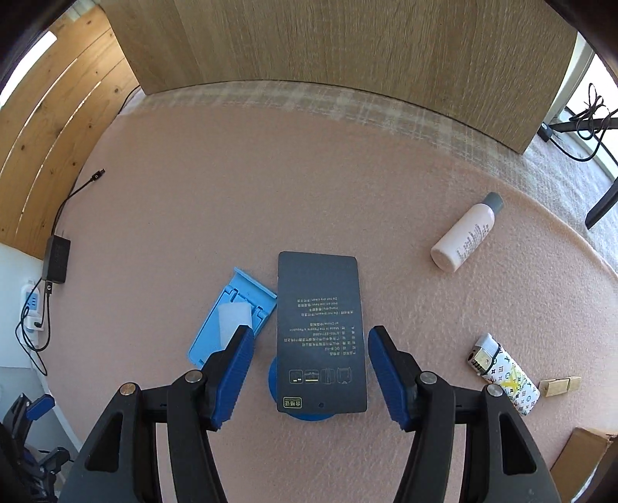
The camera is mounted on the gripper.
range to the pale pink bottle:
12 centimetres.
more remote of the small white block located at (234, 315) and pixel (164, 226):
Pixel (164, 226).
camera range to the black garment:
No black garment in this image.
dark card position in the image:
(321, 333)
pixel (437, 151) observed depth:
15 centimetres.
